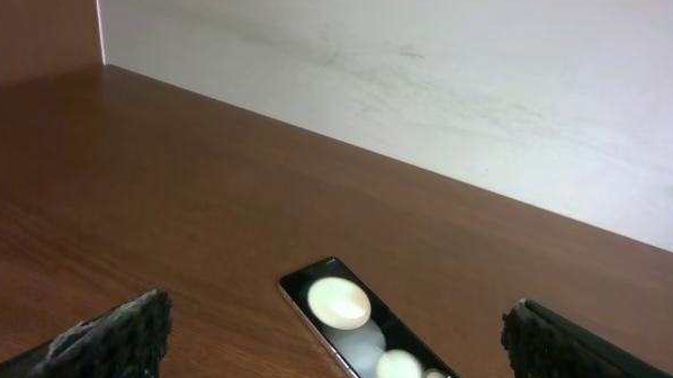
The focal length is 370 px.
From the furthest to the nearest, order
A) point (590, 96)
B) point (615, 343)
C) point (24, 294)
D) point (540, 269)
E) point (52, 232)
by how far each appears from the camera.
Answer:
point (590, 96), point (540, 269), point (615, 343), point (52, 232), point (24, 294)

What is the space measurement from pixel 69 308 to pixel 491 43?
0.568m

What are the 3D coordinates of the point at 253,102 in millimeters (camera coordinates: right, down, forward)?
(-145, -151, 643)

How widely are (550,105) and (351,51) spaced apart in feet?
1.022

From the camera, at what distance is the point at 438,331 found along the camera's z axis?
1.066ft

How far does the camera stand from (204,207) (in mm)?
392

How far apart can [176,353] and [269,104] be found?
0.466 meters

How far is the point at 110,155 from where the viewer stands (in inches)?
16.97

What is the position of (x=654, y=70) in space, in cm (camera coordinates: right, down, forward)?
(43.6, -16.3, 48.5)

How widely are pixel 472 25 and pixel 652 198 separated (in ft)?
1.304

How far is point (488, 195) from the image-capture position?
23.55 inches

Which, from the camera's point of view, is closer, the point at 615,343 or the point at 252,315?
the point at 252,315

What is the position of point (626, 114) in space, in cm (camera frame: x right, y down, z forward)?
(42.2, -10.9, 51.6)

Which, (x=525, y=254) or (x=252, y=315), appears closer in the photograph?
(x=252, y=315)

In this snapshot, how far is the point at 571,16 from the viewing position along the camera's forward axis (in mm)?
480

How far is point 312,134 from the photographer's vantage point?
0.625 meters

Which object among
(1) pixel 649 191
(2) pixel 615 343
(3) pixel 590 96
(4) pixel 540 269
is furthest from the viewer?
(1) pixel 649 191

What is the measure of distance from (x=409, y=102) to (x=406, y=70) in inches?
2.00

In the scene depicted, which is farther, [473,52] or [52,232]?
[473,52]

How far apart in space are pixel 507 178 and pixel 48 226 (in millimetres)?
604

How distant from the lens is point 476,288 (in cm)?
38.9

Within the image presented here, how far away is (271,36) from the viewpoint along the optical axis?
0.585 meters

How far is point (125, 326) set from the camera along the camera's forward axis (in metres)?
0.078
